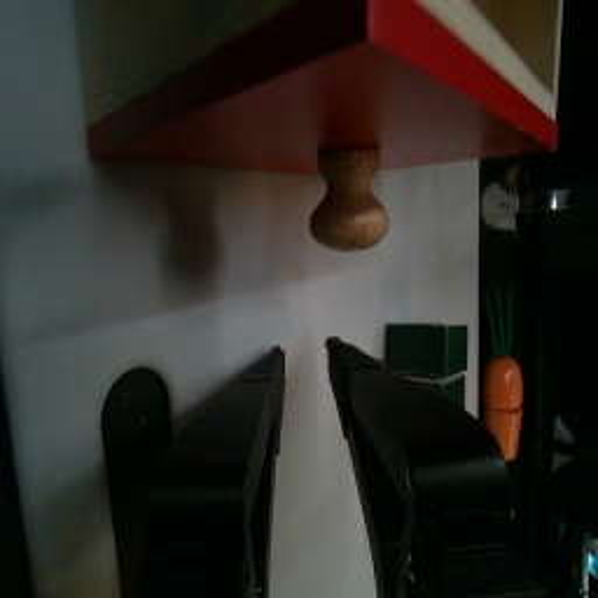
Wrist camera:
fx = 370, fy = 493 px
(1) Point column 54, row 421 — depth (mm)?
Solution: about 92 mm
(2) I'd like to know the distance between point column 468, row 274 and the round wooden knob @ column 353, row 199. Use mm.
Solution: about 237 mm
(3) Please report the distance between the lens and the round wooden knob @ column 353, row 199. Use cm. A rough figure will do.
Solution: about 10 cm
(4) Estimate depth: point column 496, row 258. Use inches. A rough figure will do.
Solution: about 14 in
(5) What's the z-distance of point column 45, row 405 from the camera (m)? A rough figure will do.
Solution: about 0.09 m
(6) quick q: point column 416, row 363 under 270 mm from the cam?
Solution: yes
